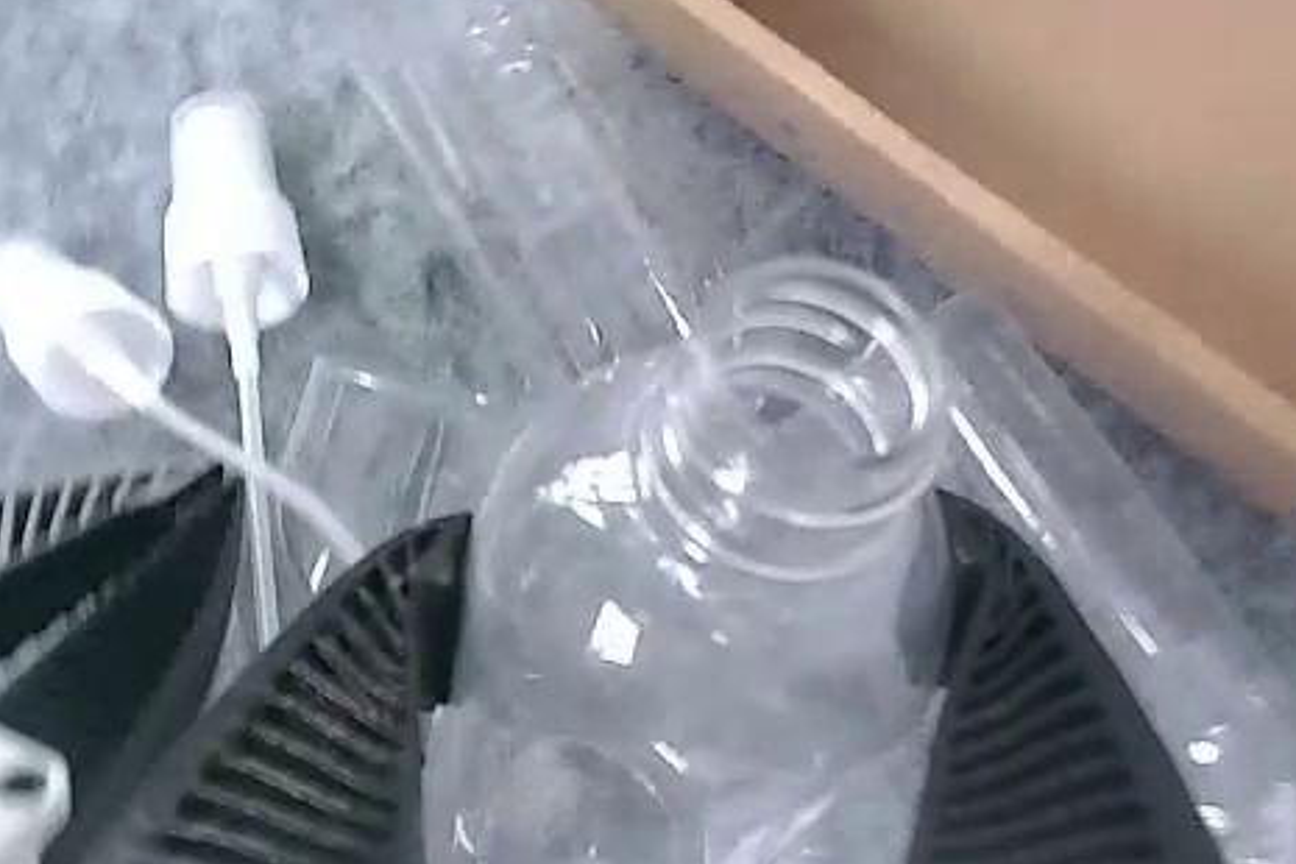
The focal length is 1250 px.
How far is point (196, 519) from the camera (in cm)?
19.4
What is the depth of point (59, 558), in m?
0.180
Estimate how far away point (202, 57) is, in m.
0.273
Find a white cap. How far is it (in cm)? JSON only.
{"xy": [229, 216], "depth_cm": 24.2}
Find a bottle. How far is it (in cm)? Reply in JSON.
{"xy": [714, 589], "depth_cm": 12.0}
